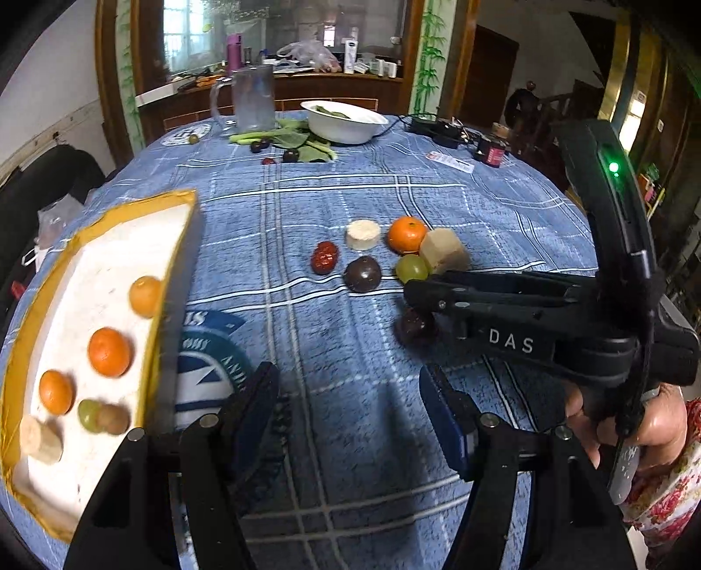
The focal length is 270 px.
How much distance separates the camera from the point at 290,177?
30.0 cm

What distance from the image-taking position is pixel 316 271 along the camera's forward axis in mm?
206

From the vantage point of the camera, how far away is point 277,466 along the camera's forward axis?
11.9 cm

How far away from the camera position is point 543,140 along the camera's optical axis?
7.247 feet

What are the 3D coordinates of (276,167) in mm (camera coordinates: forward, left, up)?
(316, 95, 167)

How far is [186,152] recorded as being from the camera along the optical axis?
380mm

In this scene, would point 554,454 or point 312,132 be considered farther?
point 312,132

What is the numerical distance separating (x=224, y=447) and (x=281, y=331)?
11.3 centimetres

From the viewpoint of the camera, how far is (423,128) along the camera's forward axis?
48.0cm

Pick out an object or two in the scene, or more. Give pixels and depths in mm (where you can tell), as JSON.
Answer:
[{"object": "orange", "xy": [110, 352]}, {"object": "yellow-rimmed white tray", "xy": [173, 281], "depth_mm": 151}]

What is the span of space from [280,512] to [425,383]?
0.330 feet

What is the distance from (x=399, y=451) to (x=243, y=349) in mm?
114

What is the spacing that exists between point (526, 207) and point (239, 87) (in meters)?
0.522

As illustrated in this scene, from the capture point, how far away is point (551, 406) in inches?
5.61

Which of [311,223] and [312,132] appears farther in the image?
[312,132]

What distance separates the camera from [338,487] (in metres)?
0.113

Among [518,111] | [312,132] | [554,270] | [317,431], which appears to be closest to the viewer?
[317,431]

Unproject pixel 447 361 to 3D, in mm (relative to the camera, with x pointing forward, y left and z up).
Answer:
(169, -67, -44)
